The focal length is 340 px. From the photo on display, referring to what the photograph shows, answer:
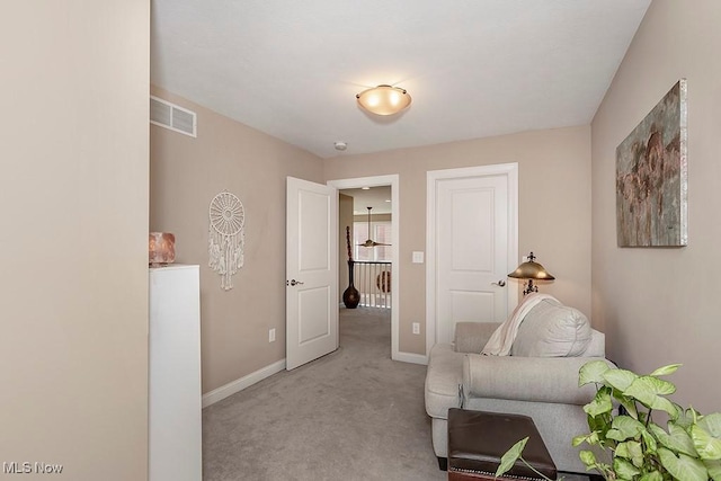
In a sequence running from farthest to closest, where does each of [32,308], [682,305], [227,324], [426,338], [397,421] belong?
[426,338] > [227,324] > [397,421] > [682,305] > [32,308]

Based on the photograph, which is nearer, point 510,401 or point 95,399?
point 95,399

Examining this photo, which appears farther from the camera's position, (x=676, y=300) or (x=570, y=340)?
(x=570, y=340)

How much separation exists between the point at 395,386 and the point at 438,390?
50.8 inches

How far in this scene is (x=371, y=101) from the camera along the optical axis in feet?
7.69

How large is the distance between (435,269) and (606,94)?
2148 mm

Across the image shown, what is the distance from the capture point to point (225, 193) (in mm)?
3037

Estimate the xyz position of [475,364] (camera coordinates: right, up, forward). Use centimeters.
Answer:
(62, -67, 186)

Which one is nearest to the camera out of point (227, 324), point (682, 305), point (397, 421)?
point (682, 305)

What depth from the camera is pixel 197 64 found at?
7.14 feet

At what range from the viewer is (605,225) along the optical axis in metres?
2.59

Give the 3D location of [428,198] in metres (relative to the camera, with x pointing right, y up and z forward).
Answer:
(0.76, 0.46, 3.83)

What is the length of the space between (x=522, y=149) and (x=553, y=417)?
250cm

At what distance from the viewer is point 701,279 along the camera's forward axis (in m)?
1.20

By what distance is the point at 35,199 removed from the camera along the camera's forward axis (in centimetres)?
97

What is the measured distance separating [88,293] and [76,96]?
63 cm

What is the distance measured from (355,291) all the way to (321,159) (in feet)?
11.9

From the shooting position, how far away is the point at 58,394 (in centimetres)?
103

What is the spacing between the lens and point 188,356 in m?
1.65

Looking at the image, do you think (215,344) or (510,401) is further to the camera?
(215,344)

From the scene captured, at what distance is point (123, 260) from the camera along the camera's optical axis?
4.04ft

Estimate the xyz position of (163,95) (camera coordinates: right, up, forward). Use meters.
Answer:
(-1.44, 1.06, 2.52)

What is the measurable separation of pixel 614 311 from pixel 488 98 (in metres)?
1.76
